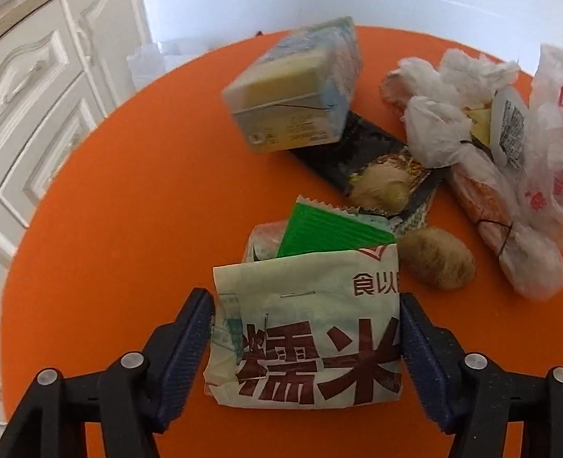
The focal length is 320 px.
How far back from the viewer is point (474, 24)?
749mm

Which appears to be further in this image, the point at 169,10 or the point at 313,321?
the point at 169,10

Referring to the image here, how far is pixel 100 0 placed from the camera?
1.801 ft

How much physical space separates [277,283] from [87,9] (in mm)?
805

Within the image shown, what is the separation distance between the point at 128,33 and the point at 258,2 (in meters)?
0.396

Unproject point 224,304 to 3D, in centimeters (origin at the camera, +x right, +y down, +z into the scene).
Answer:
(-1.9, 2.6, 10.5)

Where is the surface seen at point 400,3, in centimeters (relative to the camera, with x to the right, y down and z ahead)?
(35.3, -66.9, 74.0)

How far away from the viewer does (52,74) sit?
0.475 meters

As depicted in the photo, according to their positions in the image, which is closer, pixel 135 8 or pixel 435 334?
pixel 435 334

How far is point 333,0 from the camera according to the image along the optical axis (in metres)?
0.760

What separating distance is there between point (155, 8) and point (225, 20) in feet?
0.769

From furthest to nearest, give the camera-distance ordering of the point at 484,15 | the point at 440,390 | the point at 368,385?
1. the point at 484,15
2. the point at 368,385
3. the point at 440,390

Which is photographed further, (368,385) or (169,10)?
(169,10)

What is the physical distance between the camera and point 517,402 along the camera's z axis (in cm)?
5.3

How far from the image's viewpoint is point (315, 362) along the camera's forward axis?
96 millimetres

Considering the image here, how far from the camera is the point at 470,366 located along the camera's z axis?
6.5 cm

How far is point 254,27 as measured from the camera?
848 millimetres

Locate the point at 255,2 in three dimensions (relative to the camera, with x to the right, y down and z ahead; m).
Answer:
(-0.087, -0.660, 0.776)

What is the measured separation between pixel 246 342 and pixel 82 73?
759mm

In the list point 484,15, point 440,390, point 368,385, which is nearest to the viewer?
point 440,390

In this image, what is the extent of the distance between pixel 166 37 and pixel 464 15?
977 mm

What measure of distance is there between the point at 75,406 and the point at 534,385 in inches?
4.50

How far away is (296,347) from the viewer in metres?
0.098
